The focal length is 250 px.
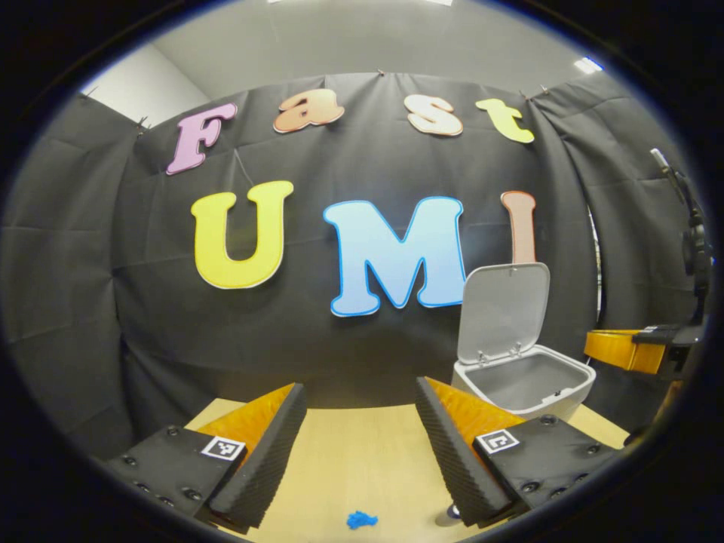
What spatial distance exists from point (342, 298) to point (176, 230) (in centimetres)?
65.8

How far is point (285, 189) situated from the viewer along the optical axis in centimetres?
66.7

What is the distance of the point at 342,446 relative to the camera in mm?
471

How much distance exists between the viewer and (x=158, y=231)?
664 mm

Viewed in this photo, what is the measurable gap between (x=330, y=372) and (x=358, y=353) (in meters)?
0.116

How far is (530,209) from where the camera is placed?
611 mm

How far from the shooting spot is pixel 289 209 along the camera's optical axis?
67.3cm

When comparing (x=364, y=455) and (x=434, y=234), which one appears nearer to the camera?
(x=364, y=455)

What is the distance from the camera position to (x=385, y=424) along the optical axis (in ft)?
1.891

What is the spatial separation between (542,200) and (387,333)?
73.0 cm

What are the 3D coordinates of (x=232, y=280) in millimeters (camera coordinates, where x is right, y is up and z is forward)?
(-390, -28, 655)

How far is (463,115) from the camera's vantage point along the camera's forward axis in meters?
0.634

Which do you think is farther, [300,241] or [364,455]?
[300,241]

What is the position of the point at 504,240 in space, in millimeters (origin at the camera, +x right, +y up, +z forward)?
(425, 105, 628)

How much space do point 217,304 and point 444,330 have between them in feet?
2.343

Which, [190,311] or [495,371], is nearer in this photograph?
[495,371]

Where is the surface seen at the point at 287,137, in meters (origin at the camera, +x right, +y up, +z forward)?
(-0.246, 0.515, 0.672)

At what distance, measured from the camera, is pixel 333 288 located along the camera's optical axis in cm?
67.2

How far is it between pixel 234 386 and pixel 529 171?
1356 millimetres

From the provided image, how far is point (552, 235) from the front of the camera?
61.9 centimetres

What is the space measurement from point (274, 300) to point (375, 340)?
0.328m
